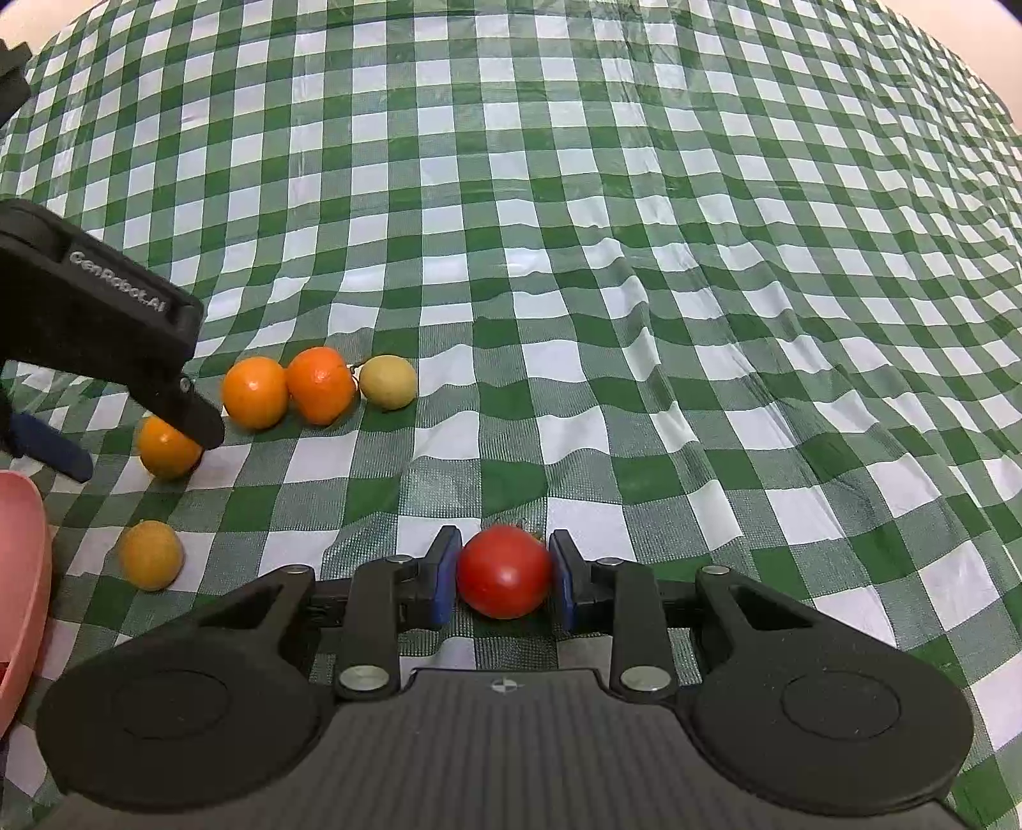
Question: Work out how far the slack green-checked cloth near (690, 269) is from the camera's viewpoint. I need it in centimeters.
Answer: Maybe 32.3 cm.

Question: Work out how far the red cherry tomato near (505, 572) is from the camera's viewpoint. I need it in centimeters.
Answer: Maybe 12.0 cm.

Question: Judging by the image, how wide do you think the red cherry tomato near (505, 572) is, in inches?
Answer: Around 1.0 in, I'd say.

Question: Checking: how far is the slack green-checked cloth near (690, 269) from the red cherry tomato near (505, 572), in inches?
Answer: Just about 11.4 in.

